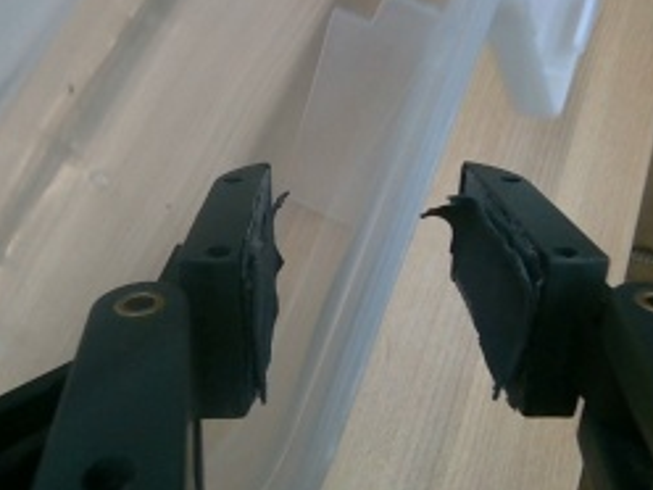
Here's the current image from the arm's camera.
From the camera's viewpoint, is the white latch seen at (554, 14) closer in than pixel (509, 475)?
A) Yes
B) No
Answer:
A)
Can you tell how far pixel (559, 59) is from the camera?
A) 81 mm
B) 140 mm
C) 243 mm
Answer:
B)
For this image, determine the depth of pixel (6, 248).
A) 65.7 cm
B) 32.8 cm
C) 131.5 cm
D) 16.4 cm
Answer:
D)
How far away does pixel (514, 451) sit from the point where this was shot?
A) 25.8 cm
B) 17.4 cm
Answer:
B)
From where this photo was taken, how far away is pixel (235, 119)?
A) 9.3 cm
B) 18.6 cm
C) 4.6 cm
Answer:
B)
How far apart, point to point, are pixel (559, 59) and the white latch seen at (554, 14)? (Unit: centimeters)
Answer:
1.1 cm
